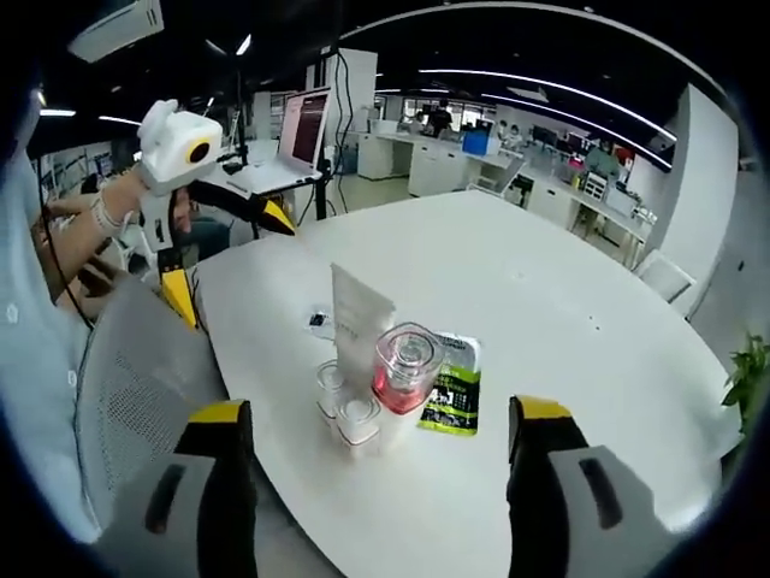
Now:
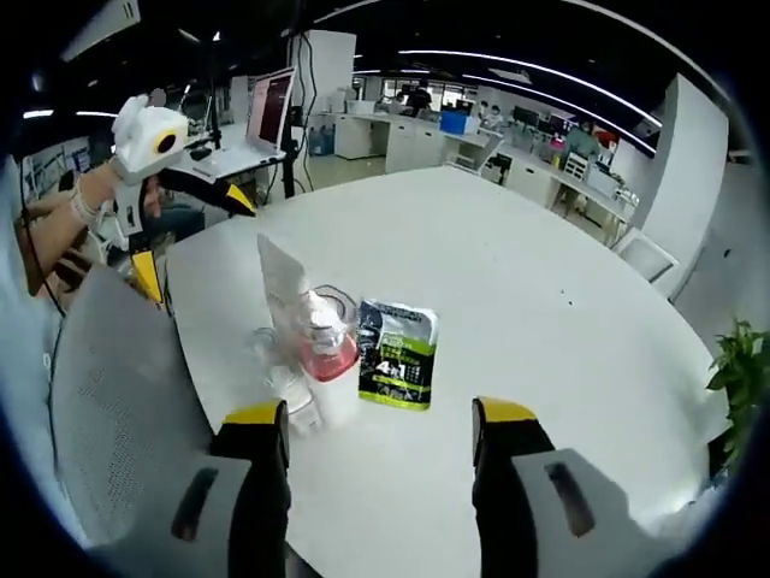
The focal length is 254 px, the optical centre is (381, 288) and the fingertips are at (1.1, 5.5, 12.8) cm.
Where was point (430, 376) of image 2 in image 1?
[477, 403]
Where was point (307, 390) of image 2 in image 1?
[376, 422]
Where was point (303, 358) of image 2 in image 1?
[379, 392]
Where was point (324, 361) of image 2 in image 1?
[402, 396]
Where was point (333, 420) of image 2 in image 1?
[387, 447]
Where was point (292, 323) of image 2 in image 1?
[372, 357]
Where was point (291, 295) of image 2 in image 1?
[370, 329]
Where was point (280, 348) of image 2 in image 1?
[353, 382]
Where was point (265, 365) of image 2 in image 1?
[337, 400]
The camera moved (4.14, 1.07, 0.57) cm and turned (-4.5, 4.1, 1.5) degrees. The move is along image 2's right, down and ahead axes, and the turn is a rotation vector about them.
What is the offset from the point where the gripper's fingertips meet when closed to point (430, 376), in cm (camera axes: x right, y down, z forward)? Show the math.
Match in image 1: (477, 403)
Lens distortion: too large to triangulate
Depth ≈ 28.9 cm
Right of the camera ≈ 5.9 cm
Down from the camera ≈ 10.6 cm
From the fingertips = (right, down, depth) - fingertips = (5.9, 10.6, 28.9) - (1.1, 5.5, 12.8) = (4.8, 5.1, 16.1) cm
Would closing now pinch that exact spot? no
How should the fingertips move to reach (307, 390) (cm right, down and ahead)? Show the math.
Match in image 1: (376, 422)
Lens distortion: too large to triangulate
Depth ≈ 17.2 cm
Right of the camera ≈ -5.5 cm
Down from the camera ≈ 7.5 cm
From the fingertips = (right, down, depth) - fingertips = (-5.5, 7.5, 17.2) - (1.1, 5.5, 12.8) = (-6.6, 2.0, 4.4) cm
Would closing now pinch that exact spot? no
